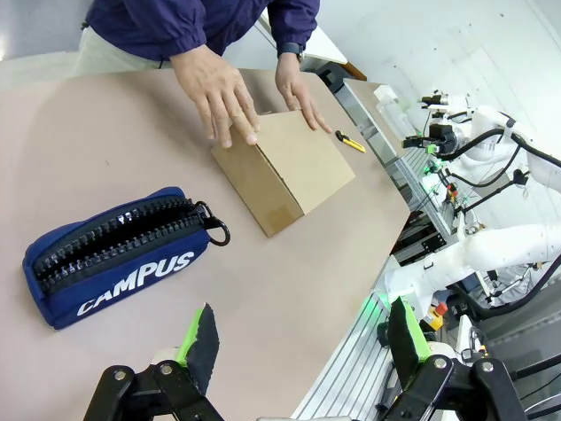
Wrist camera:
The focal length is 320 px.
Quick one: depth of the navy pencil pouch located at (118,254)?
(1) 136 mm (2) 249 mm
(2)
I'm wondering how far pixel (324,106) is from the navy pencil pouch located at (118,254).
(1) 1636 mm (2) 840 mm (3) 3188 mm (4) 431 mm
(2)
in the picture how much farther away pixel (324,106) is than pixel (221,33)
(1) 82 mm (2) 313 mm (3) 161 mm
(2)
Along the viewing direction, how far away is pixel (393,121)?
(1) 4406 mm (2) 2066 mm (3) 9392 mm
(2)
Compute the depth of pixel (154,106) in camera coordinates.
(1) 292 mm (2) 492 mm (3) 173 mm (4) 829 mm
(2)
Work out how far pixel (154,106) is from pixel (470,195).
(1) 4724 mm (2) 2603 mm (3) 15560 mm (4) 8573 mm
(2)
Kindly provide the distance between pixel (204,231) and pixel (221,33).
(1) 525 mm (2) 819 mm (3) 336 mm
(1)
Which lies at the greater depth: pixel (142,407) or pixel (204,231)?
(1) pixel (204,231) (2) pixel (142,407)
(1)
